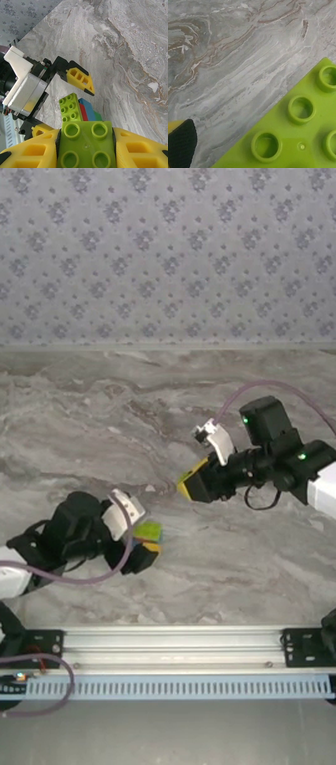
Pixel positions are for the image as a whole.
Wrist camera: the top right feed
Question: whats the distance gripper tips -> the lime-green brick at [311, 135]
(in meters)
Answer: 0.030 meters away.

